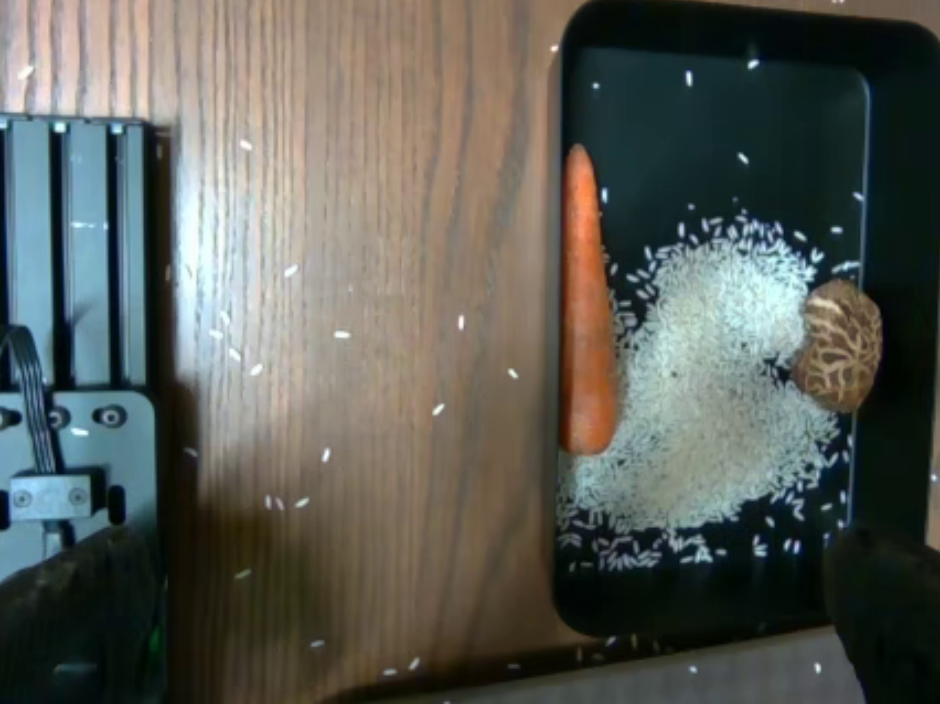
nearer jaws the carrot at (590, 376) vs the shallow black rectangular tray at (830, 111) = the carrot
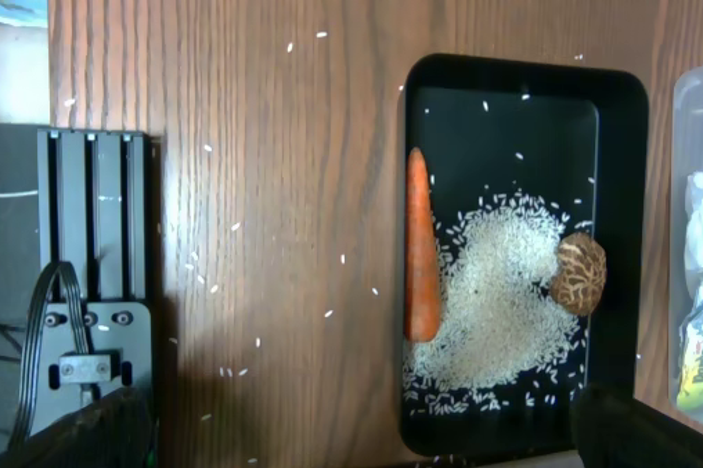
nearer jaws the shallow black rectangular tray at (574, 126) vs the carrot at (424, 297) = the carrot
